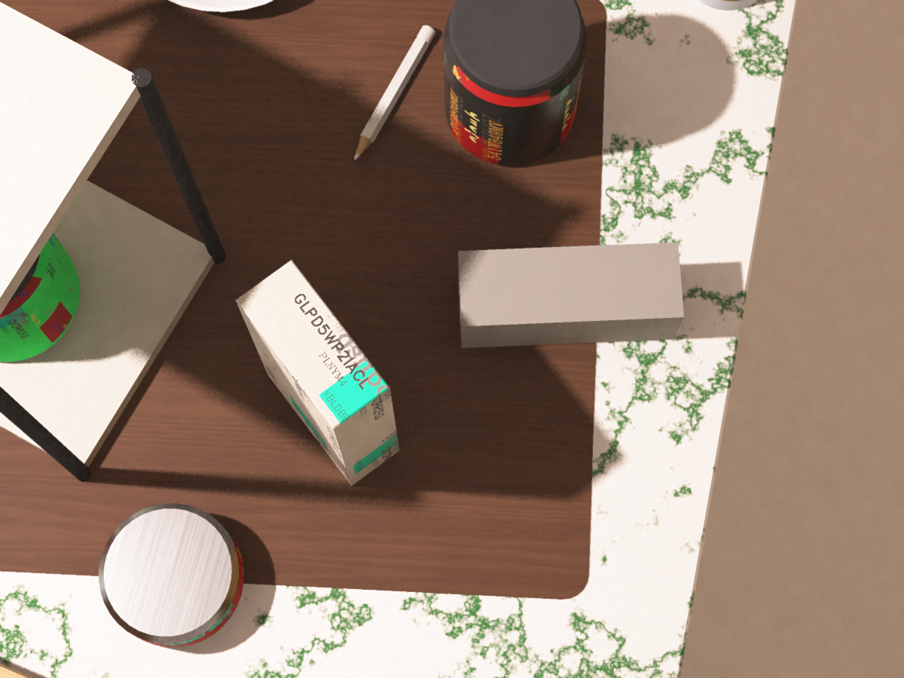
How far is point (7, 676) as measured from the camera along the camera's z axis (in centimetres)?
107.0

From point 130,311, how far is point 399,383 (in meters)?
0.177

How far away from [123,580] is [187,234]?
23.3cm

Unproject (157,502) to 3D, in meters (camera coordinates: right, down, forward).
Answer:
(-0.185, 0.102, 1.150)

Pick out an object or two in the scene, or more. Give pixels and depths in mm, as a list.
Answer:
- pencil [395,88]: 1208 mm
- can [171,575]: 1104 mm

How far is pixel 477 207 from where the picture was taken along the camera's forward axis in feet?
3.929

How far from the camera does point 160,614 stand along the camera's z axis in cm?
109.8

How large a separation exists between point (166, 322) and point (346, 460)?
0.172 m

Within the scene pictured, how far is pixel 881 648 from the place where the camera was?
6.242 feet

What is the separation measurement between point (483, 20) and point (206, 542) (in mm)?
354

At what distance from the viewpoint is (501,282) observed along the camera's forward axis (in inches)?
44.40

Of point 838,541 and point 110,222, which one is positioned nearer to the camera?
point 110,222

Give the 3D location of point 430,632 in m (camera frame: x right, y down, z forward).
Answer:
(-0.013, 0.181, 1.131)

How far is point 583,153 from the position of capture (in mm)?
1207

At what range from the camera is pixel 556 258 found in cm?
113.1

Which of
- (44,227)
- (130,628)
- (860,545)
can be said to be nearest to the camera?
(44,227)

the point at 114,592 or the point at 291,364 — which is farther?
the point at 114,592

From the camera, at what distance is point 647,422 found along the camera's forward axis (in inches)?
45.78
